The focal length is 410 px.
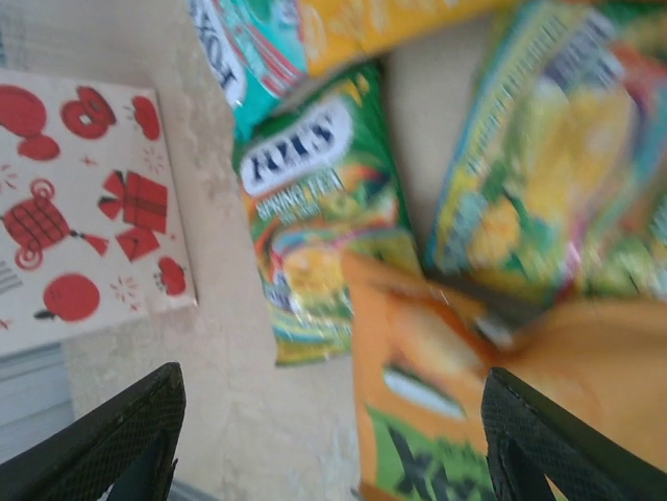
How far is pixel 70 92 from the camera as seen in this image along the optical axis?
12.81 inches

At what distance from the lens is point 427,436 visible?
208 mm

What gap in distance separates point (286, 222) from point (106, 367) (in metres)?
0.454

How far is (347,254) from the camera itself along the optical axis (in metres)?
0.209

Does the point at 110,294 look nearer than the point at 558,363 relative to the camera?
No

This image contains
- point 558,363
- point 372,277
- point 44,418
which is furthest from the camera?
point 44,418

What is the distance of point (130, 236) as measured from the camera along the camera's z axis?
33.8cm

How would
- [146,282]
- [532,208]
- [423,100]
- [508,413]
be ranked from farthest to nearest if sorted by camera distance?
[146,282]
[423,100]
[532,208]
[508,413]

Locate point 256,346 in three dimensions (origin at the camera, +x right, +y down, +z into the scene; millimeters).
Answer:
(-62, 82, 342)

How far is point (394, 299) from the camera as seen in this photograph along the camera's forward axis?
0.184 metres

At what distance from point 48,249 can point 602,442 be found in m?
0.337

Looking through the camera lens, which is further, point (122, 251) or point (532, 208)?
point (122, 251)

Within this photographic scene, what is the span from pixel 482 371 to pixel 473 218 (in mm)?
70

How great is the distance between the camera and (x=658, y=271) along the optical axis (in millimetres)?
141

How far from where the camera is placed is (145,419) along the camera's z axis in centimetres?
7.8

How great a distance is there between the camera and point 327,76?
256mm

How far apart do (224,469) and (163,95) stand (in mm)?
365

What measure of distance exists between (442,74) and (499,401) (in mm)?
176

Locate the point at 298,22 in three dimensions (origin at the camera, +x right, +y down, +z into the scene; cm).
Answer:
(-1.9, -13.0, 23.6)

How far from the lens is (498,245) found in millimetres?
179

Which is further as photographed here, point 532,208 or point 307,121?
point 307,121

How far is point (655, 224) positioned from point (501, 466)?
0.108 m

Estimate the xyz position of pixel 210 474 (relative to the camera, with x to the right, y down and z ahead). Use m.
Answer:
(-0.126, 0.234, 0.423)
